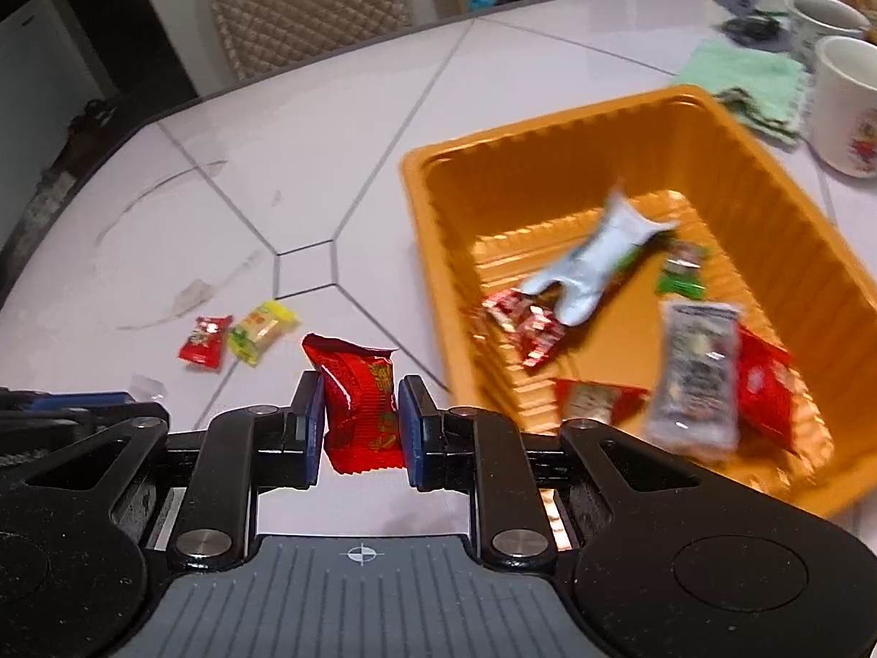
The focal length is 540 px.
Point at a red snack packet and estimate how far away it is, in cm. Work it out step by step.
Location: (203, 346)
Opposite edges: (197, 365), (211, 317)
Size in pixels = sqrt((211 - 197)^2 + (365 - 317)^2) = 50 px
True size ≈ 3.4 cm
Distance from the camera = focal length * true size / size in pixels = 540 * 3.4 / 50 = 36.7 cm
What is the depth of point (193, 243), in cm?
45.4
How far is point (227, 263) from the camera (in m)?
0.42
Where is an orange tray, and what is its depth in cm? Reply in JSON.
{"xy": [504, 199], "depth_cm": 33.7}
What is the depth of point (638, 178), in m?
0.33
